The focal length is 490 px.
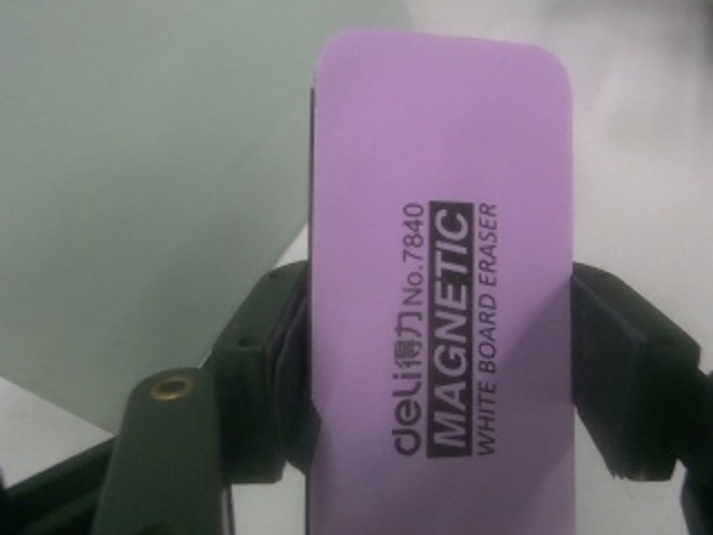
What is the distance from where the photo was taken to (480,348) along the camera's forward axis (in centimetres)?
7.8

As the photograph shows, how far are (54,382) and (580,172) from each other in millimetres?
217

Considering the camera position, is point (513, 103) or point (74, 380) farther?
point (74, 380)

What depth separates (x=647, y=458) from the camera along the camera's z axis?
0.216ft

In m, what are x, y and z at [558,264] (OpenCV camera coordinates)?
(0.035, -0.001, 0.082)

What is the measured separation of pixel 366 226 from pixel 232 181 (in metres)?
0.101

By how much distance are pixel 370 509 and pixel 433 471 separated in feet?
0.036

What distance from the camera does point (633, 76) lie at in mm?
255

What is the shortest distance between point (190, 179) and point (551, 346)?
0.119 m

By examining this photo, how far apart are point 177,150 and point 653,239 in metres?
0.192

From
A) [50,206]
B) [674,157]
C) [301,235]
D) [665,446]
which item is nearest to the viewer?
[665,446]

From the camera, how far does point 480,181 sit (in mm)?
81

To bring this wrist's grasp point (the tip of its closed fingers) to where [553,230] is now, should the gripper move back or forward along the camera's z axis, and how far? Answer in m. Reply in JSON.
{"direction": "back", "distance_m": 0.031}

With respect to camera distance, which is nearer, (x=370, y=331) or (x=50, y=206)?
(x=370, y=331)

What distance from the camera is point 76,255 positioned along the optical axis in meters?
0.130

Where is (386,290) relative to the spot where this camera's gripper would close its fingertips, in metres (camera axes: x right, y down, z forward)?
(-0.012, -0.004, -0.035)

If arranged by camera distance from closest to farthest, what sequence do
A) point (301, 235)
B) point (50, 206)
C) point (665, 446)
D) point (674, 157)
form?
1. point (665, 446)
2. point (50, 206)
3. point (301, 235)
4. point (674, 157)

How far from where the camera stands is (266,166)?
0.177 m

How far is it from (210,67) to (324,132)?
3.55 inches

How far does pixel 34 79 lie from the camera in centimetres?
11.5

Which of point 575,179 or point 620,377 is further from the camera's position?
point 575,179

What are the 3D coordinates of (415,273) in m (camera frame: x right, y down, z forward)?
(0.010, 0.001, 0.078)

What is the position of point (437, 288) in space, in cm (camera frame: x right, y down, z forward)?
(1.3, 0.3, 7.8)

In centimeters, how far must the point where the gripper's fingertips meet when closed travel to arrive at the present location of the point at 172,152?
8.9

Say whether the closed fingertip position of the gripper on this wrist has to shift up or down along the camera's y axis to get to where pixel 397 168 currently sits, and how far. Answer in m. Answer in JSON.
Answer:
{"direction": "up", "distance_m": 0.024}

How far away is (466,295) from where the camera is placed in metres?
0.079

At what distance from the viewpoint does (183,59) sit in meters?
0.143
